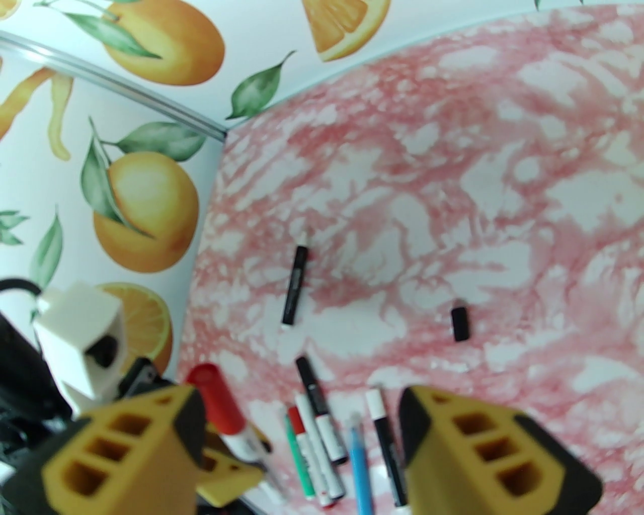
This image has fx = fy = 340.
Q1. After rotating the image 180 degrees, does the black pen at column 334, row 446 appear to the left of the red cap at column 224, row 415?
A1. yes

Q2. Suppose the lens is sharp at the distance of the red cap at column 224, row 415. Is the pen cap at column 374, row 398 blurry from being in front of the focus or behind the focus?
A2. behind the focus

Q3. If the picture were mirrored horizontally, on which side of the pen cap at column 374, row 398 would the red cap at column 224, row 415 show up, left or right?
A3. right

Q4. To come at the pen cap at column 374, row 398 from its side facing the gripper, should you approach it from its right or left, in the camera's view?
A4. left

